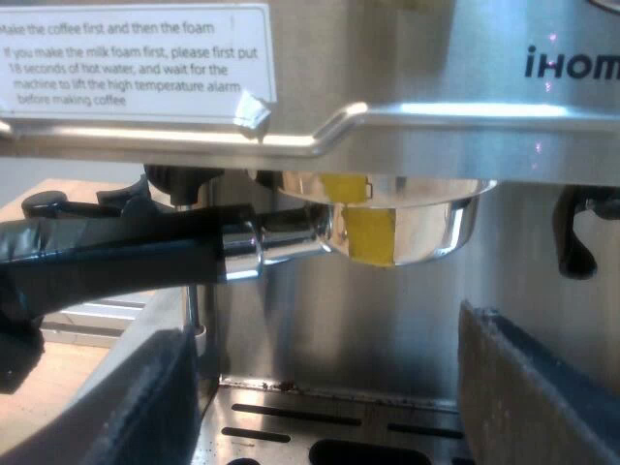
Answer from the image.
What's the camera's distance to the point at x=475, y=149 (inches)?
The camera is 5.0 in from the point at x=475, y=149.
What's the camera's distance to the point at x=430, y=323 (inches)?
The camera is 11.3 in from the point at x=430, y=323.
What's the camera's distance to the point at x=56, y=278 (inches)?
The camera is 7.8 in from the point at x=56, y=278.
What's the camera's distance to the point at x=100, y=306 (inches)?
The camera is 17.2 in from the point at x=100, y=306.
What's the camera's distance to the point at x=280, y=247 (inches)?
The camera is 8.5 in from the point at x=280, y=247.
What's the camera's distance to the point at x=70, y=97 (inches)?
The camera is 5.6 in from the point at x=70, y=97.
